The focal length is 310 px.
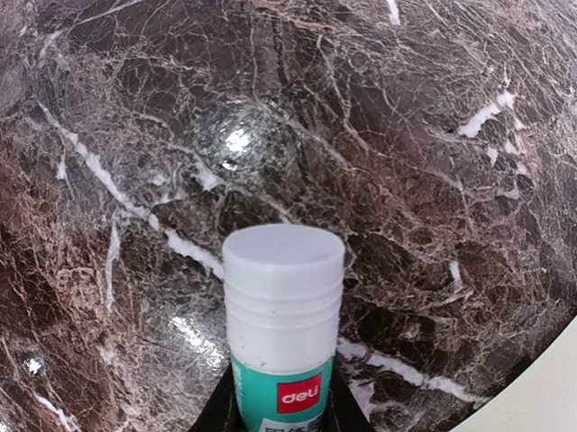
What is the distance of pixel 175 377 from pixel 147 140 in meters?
0.091

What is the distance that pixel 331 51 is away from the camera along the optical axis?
0.355 feet

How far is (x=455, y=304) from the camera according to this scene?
9.6 cm

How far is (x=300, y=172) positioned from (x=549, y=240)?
10.8cm

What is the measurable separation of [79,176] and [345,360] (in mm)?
126

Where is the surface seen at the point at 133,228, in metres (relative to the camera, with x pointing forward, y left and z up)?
(0.107, 0.055, -0.004)

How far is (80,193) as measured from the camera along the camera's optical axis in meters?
0.110

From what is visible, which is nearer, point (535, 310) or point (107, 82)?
point (535, 310)

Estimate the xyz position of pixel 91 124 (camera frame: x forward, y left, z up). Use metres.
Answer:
(0.113, 0.082, 0.040)

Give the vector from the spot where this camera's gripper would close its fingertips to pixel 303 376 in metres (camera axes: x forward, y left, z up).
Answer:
(-0.037, -0.004, 0.020)

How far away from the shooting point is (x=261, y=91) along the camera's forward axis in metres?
0.108

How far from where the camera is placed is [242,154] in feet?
0.349

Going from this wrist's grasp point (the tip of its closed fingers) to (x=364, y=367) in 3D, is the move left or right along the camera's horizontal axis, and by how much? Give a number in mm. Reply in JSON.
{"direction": "right", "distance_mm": 29}

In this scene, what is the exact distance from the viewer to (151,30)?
116 mm

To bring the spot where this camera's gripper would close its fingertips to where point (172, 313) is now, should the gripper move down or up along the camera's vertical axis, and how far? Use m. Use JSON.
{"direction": "up", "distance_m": 0.017}

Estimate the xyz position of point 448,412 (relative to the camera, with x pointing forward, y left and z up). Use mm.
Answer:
(91, -65, -76)

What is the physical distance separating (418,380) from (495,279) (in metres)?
0.047

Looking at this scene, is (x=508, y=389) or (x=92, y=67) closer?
(x=508, y=389)

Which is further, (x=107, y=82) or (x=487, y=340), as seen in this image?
(x=107, y=82)

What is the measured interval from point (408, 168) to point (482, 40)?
7.9 centimetres

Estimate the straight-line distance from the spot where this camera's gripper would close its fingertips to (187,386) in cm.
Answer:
3.7

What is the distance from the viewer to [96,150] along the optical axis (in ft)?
0.365

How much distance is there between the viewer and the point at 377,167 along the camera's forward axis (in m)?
0.102

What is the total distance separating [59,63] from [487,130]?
204 millimetres

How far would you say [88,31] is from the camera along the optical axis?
0.393ft
